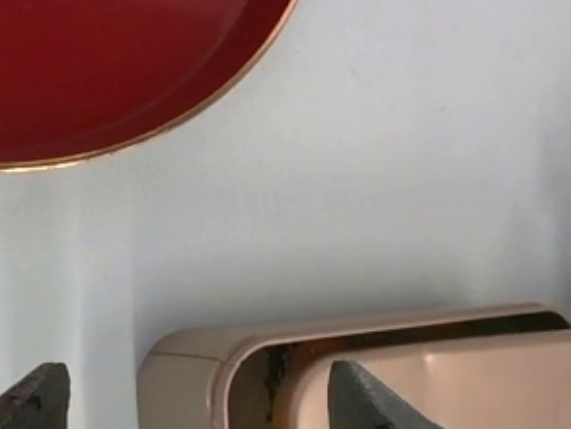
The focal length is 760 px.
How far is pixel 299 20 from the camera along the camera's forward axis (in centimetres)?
34.3

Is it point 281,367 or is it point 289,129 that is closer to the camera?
point 281,367

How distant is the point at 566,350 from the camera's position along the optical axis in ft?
1.03

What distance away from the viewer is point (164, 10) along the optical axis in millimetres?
297

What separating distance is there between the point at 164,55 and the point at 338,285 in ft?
0.41

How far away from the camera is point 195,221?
0.30 meters

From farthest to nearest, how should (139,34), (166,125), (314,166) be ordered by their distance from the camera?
(314,166) → (139,34) → (166,125)

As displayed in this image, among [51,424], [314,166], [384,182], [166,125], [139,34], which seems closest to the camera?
[51,424]

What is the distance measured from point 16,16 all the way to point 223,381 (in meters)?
0.14

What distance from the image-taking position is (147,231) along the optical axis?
0.942ft

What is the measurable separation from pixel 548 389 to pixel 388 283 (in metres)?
0.08

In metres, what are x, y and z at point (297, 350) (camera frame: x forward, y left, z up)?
(0.275, -0.004, -0.049)

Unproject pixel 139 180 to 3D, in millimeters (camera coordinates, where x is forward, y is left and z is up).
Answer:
(287, 56, 13)

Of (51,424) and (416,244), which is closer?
(51,424)

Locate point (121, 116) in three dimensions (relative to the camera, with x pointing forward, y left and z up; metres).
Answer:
(0.278, 0.060, 0.036)

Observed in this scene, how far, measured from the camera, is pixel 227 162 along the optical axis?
312 mm

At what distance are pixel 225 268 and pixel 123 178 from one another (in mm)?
55

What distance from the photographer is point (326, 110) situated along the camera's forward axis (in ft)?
1.14

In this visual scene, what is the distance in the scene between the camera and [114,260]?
0.910ft

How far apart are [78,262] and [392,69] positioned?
0.18 meters

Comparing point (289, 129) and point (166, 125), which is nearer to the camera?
point (166, 125)

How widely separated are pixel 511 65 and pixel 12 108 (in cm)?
27.4

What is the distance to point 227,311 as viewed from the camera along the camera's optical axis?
11.96 inches
